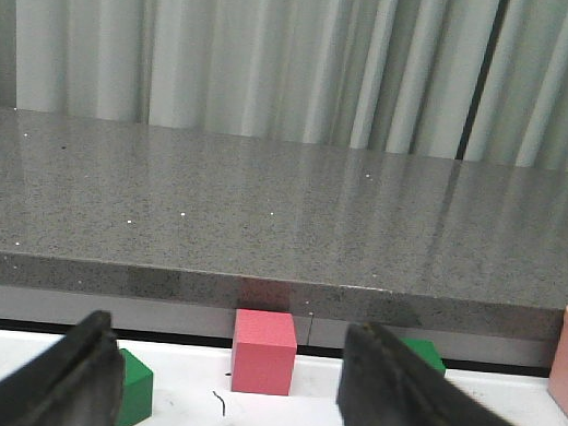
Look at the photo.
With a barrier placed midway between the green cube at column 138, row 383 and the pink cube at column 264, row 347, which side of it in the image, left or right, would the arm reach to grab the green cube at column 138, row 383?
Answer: Left
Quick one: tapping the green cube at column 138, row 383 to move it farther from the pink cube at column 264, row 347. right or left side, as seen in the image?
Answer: Right
